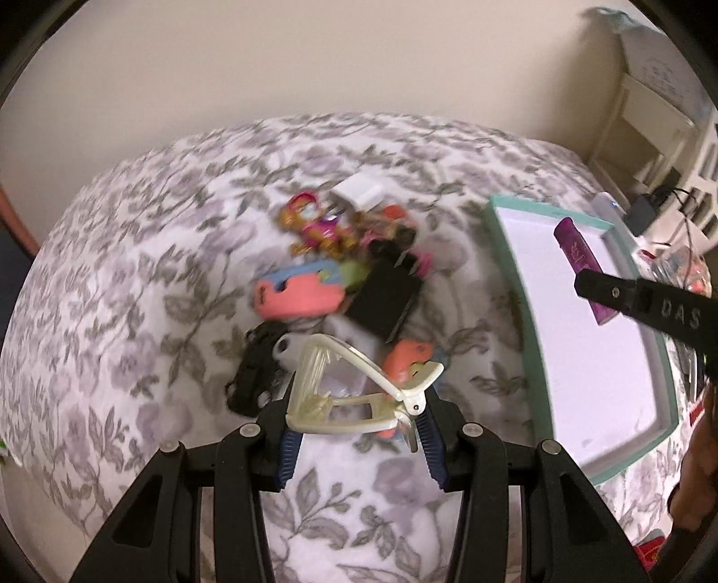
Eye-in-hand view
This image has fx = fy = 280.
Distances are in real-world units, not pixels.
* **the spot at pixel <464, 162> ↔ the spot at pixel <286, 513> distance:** 0.45 m
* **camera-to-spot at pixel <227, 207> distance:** 0.29 m
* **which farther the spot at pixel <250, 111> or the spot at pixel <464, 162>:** The spot at pixel <250, 111>
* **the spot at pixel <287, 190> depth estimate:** 0.30 m
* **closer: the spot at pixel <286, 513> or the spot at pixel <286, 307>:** The spot at pixel <286, 513>
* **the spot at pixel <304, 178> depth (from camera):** 0.31 m
